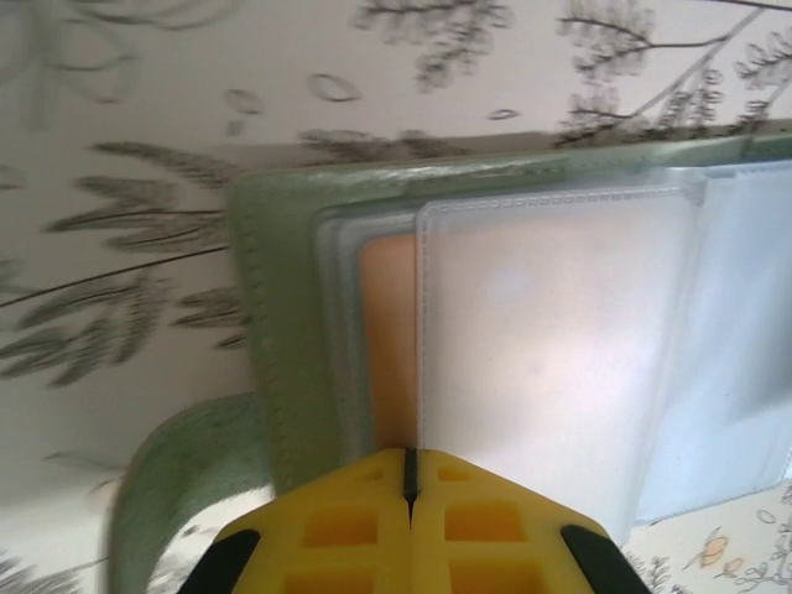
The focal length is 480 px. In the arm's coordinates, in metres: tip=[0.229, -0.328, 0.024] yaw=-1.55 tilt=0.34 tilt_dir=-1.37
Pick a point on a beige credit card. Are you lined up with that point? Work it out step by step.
Beige credit card: pixel (386, 335)
Going straight down, the gripper lands at: (392, 441)
Offset right in the image ≈ -0.001 m
Offset up in the image ≈ 0.028 m
Image right, in the arm's axes = (cos(yaw), sin(yaw)) = (cos(-1.55), sin(-1.55)) = (0.021, -1.000)
Image up, in the arm's axes = (-sin(yaw), cos(yaw)) = (1.000, 0.021)
Move = offset right × image right + offset up × image up = -0.001 × (0.021, -1.000) + 0.028 × (1.000, 0.021) = (0.028, 0.002) m
Goal = tip + move = (0.229, -0.328) + (0.028, 0.002) = (0.257, -0.326) m
Distance to move = √(0.028² + 0.002²) = 0.028 m
Lined up (within 0.02 m)? 0.028 ≥ 0.02, so no
